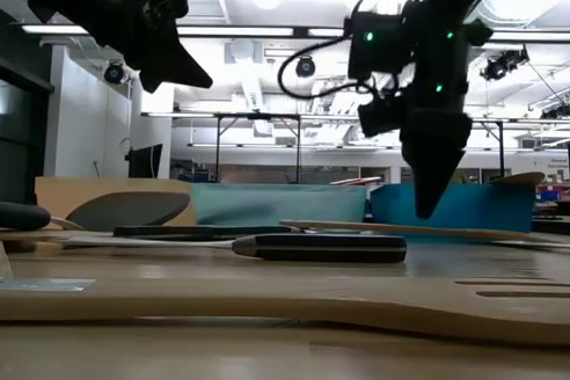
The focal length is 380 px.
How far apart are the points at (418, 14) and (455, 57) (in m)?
0.062
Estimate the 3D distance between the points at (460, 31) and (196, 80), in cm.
29.7
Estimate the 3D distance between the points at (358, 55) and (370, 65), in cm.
1.8
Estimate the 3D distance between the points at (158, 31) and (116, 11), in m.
0.066
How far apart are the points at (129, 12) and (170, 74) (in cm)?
10.4
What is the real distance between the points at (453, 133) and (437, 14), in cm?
17.7
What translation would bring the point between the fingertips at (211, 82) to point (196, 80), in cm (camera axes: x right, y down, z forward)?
-1.6, -0.1, -0.9
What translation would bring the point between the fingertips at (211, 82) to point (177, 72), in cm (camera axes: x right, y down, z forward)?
-3.5, -0.7, -2.1
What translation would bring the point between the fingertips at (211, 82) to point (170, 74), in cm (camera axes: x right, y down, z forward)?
-4.8, -0.9, -0.4
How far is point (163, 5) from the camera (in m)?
0.450
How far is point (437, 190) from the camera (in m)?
0.389
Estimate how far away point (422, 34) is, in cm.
42.1
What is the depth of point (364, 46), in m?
0.417
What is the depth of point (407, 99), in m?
0.410
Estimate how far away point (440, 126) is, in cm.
33.4
